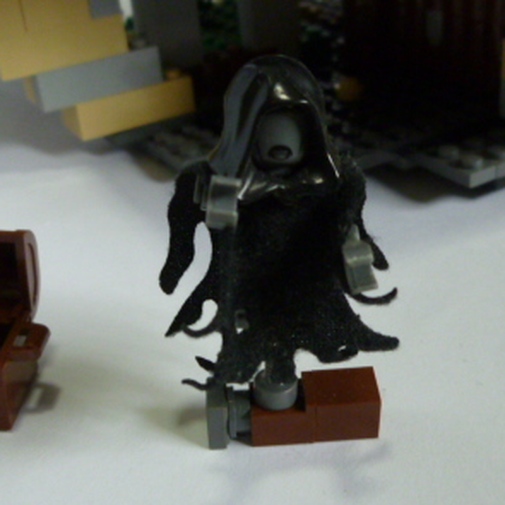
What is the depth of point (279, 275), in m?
0.101
